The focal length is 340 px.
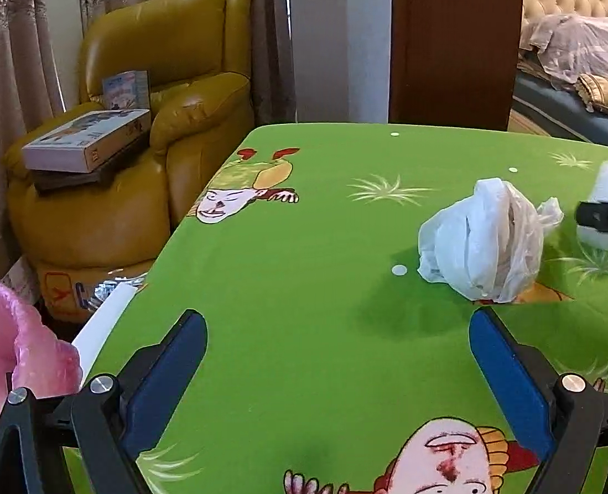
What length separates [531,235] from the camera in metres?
0.162

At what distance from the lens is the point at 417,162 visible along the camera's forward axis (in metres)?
0.332

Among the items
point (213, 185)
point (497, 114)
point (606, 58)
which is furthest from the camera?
point (606, 58)

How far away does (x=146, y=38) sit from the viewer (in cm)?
109.5

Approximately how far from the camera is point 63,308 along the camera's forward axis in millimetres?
940

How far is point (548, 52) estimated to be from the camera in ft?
3.534

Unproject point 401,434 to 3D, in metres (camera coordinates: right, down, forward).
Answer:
(0.043, 0.089, 0.139)

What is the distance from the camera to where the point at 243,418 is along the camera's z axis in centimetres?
15.4

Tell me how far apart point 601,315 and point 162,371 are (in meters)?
0.246

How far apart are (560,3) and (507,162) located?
1.936 metres

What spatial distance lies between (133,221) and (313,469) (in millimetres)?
845

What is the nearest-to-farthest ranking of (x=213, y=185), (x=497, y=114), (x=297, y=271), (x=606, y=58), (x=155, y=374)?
1. (x=155, y=374)
2. (x=297, y=271)
3. (x=213, y=185)
4. (x=497, y=114)
5. (x=606, y=58)

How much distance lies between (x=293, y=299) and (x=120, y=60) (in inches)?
57.35

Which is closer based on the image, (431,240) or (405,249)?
(431,240)

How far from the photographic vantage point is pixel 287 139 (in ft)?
1.325

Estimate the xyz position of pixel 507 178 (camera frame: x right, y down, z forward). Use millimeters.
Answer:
(202, -66, 294)

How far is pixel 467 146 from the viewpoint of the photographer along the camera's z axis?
13.91 inches

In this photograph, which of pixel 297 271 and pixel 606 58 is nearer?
pixel 297 271

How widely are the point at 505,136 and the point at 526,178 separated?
0.114 metres

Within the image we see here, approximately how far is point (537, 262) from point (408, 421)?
11.9 cm

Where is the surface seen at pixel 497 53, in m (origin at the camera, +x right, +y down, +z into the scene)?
(0.386, -0.390, 0.529)

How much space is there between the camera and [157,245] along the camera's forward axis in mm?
872

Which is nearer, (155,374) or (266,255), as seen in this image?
(155,374)
